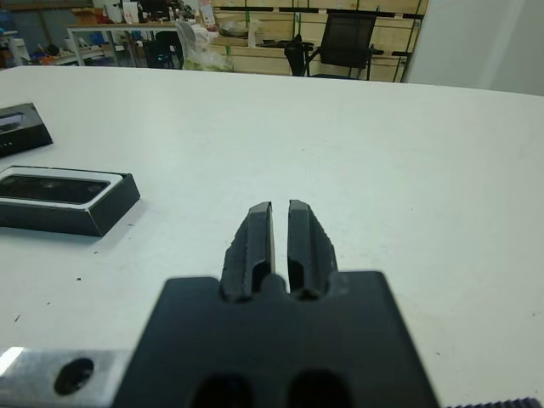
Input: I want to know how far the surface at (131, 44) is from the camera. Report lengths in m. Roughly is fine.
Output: Approximately 3.52 m
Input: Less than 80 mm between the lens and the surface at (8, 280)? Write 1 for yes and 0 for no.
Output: 0
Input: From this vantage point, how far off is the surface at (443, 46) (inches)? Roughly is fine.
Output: Approximately 81 in
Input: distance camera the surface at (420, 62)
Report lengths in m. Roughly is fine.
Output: Approximately 2.17 m
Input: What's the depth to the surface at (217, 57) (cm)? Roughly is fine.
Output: Approximately 235 cm
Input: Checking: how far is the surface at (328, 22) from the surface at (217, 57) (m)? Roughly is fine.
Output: Approximately 1.03 m
